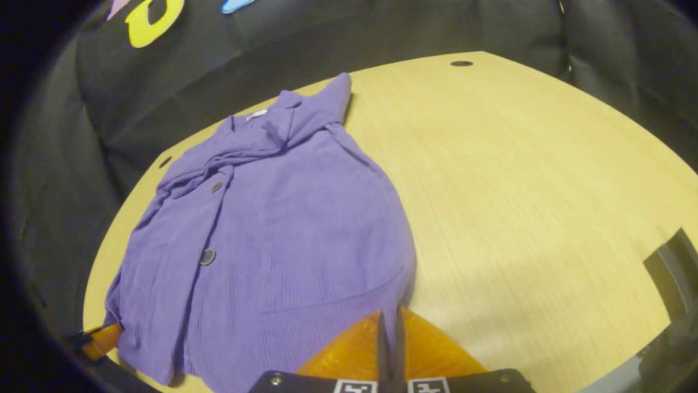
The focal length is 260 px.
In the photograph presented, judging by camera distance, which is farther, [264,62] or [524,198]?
[264,62]

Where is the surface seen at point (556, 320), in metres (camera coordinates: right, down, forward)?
(0.123, 0.087, 0.098)

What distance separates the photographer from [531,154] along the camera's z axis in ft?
0.68

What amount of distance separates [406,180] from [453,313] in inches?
5.66

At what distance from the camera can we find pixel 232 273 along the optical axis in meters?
0.20

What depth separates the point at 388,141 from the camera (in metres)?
0.29

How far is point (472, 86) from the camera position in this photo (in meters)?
0.36

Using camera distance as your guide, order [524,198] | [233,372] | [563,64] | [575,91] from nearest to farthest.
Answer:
1. [233,372]
2. [524,198]
3. [575,91]
4. [563,64]

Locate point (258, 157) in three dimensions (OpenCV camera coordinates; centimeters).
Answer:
(-12.7, -6.1, 33.7)

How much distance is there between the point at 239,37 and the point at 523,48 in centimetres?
78.1

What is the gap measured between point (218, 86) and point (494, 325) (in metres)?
0.82

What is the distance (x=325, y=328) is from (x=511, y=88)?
45.8 centimetres

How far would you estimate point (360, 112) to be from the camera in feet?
1.26

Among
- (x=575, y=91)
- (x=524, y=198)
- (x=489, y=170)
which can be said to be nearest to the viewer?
(x=524, y=198)

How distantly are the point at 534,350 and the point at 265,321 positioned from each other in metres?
0.18

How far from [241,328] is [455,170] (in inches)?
9.56

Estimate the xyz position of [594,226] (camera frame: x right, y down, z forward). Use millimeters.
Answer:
(190, 26, 126)

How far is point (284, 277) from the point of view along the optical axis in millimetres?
184

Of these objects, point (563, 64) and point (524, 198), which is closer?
point (524, 198)

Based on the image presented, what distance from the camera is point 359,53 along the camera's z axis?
572 millimetres

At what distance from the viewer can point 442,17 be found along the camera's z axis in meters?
0.48

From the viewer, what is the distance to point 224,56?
0.54m

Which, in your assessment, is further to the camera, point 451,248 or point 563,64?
point 563,64
